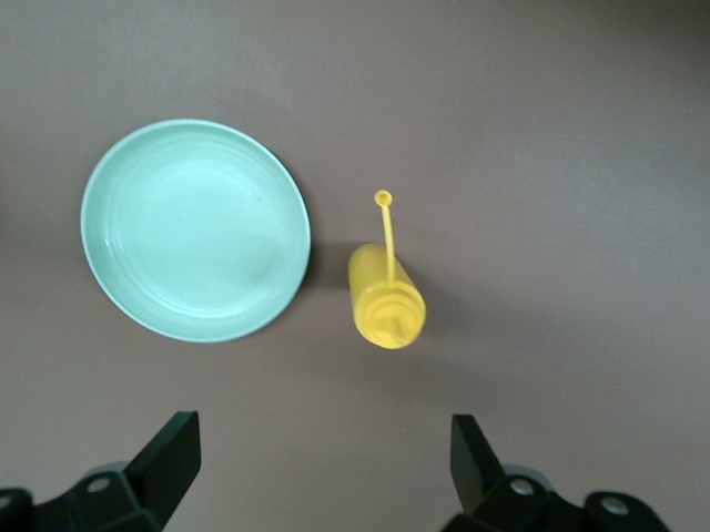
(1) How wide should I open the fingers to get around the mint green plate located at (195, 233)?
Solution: Best guess: 19.7 cm.
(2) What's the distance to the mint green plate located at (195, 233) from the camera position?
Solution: About 39.9 cm.
